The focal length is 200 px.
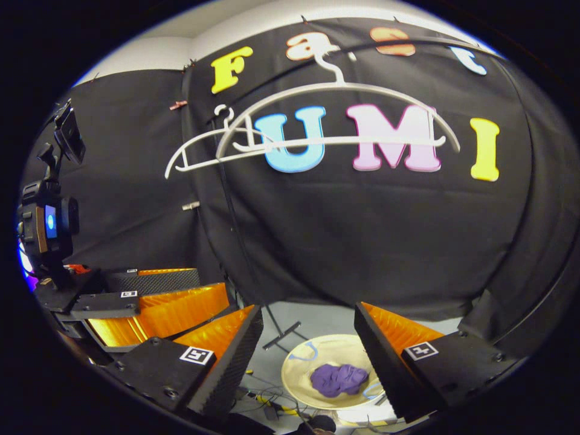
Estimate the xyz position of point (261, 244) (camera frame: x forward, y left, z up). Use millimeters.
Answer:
(1007, 153, -161)

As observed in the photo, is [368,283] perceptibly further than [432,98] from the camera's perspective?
Yes

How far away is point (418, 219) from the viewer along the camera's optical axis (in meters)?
0.630

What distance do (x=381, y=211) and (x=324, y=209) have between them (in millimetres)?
234

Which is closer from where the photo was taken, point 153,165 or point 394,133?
point 394,133

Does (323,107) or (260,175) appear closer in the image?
(323,107)

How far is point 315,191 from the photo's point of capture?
77.2 centimetres

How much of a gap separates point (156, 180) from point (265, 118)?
65.4cm

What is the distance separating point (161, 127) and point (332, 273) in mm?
1277

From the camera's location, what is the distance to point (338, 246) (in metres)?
0.825

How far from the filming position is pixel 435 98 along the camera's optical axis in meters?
0.425

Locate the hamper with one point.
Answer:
[303, 368]

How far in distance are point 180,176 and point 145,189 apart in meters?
0.213

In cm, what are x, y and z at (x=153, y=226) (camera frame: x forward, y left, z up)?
(83.1, 72.4, -4.6)

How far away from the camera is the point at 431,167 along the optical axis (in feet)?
1.773

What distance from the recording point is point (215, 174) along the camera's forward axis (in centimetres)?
96.4

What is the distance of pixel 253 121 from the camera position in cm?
73.5

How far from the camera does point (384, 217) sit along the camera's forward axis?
0.692 metres
